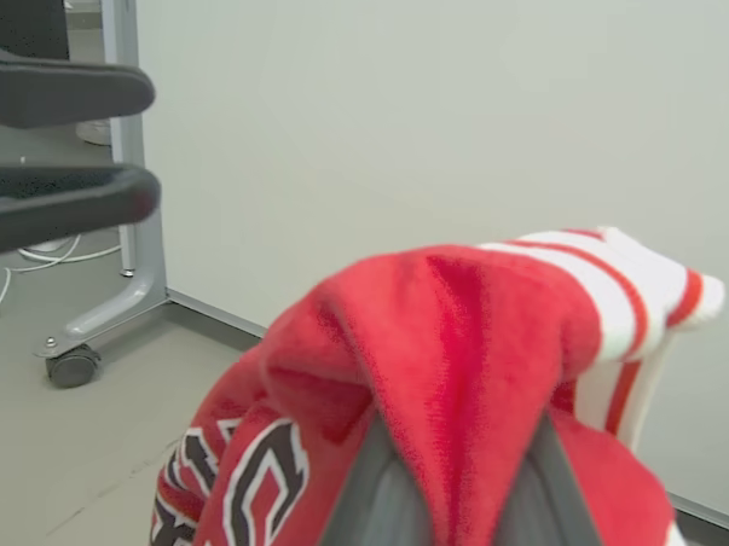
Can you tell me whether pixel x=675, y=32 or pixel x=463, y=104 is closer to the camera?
pixel x=675, y=32
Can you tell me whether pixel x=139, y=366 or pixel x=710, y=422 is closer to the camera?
pixel x=710, y=422
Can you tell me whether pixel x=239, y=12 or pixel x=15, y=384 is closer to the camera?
pixel x=239, y=12
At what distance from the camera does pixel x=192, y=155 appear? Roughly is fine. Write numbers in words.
eight hundred fifty-five millimetres
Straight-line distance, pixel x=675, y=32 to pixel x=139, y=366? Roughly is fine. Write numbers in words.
eight hundred thirty-two millimetres
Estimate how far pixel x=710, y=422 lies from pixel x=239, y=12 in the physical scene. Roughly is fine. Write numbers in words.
seven hundred twenty-two millimetres
